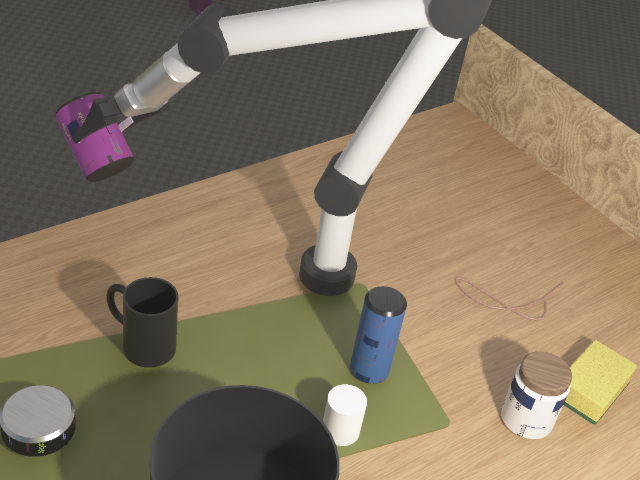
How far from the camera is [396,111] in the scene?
3.890 ft

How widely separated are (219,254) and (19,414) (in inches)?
16.01

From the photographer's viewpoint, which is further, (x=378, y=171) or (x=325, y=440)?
(x=378, y=171)

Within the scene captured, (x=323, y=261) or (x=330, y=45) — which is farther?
(x=330, y=45)

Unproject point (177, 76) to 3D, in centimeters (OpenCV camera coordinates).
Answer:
(-18.1, -20.8, 123.9)

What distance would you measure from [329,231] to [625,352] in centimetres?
45.8

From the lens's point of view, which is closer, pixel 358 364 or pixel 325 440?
pixel 325 440

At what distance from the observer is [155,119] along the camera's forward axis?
295.4 centimetres

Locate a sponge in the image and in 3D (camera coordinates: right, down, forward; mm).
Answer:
(597, 381), at (365, 186, 1285)

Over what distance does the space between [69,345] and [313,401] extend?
1.063 feet

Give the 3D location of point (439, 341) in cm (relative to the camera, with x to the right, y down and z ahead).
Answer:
(16.6, 14.1, 135.8)

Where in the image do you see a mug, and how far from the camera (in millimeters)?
(147,331), 1208 millimeters

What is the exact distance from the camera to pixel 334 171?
127.7 centimetres

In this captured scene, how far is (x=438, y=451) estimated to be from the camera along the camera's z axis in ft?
3.985

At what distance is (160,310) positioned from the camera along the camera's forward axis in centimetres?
127.4

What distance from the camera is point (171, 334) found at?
48.62 inches

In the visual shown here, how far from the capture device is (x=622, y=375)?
1.300m

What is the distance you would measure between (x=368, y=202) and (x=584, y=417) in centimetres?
49.2

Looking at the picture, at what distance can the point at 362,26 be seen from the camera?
112.3cm
